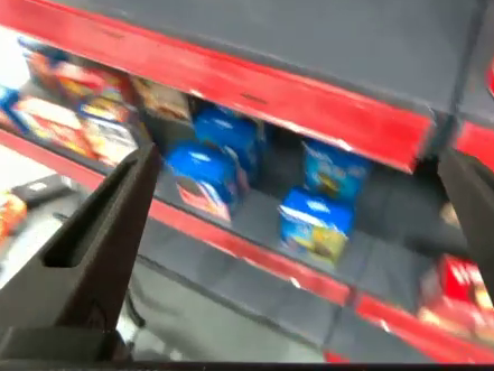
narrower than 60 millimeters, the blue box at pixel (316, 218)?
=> nope
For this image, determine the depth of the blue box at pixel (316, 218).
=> 51.2 centimeters
